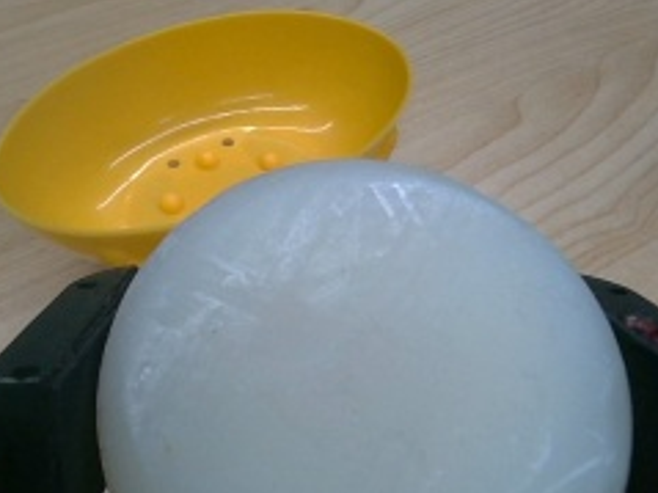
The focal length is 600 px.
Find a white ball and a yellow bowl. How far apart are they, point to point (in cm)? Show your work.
White ball: pixel (367, 417), depth ≈ 6.5 cm
Yellow bowl: pixel (240, 95), depth ≈ 20.5 cm
Gap across the image ≈ 8.0 cm
Depth gap = 20.5 - 6.5 = 14.0 cm
Total distance = √(gap across the image² + depth gap²) = √(8.0² + 14.0²) = 16.1 cm
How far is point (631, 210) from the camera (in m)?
0.233
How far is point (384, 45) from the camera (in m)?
0.189
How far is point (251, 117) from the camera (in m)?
0.207
